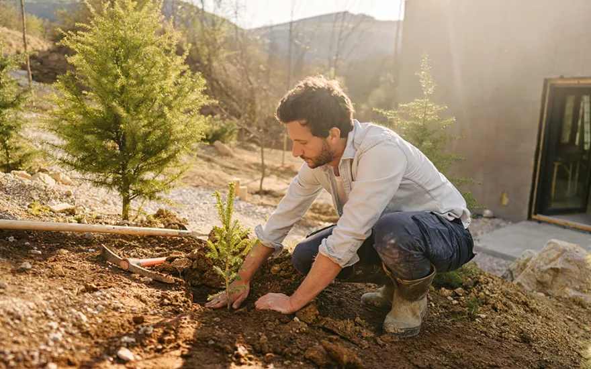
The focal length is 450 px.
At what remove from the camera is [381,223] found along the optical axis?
7.87 feet

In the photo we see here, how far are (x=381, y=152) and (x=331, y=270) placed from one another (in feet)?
2.15

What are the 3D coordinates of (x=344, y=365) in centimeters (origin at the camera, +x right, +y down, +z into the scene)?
(22, 82, 201)

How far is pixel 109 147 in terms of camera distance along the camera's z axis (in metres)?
3.78

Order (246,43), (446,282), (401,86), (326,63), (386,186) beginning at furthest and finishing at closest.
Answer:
1. (326,63)
2. (246,43)
3. (401,86)
4. (446,282)
5. (386,186)

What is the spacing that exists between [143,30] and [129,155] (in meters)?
1.05

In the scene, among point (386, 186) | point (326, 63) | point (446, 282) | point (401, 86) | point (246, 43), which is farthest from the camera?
point (326, 63)

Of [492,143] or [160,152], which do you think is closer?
[160,152]

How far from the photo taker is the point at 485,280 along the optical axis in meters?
3.73

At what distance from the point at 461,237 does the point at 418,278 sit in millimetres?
377

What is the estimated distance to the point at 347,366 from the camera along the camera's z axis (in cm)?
204

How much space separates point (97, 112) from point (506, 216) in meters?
6.35

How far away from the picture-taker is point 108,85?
3.53 meters

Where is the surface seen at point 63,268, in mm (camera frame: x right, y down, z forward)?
(-1314, 474, 2527)

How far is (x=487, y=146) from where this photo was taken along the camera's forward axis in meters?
7.40

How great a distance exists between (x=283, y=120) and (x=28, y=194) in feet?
9.69

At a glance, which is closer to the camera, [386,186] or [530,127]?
[386,186]

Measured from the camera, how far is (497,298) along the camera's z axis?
11.2 ft

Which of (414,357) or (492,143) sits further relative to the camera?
(492,143)

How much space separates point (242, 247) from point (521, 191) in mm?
5494

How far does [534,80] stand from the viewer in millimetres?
6754

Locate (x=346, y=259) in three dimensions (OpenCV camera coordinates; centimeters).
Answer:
(26, 38, 224)

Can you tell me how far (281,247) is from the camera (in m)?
2.68
